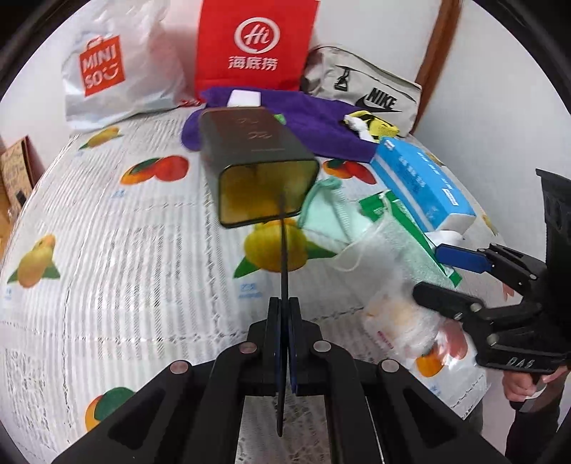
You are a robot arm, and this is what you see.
**What depth does the camera see point x=420, y=394 at (centimetres)? Leave out the unit.**
5

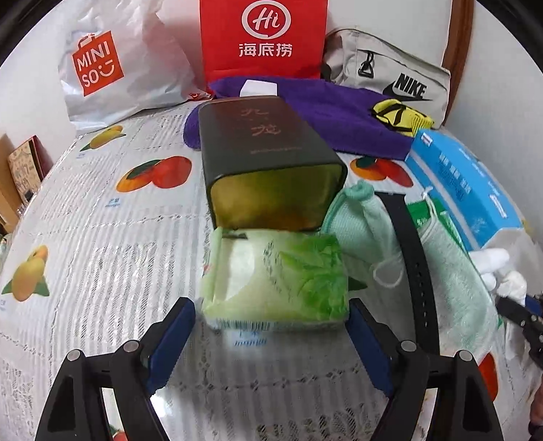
**What depth does the camera see point x=261, y=362 at (centimetres)? Leave out the unit.**
10

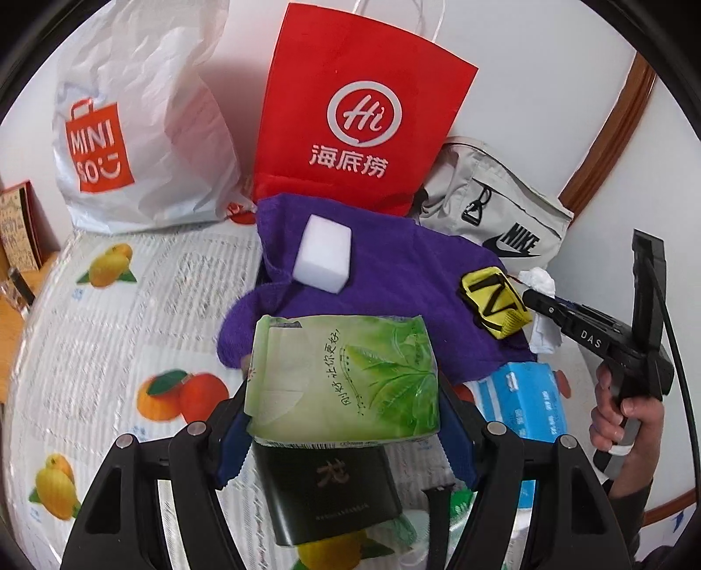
**What depth does the camera see point x=397, y=85 at (centimetres)? Leave out the unit.**
22

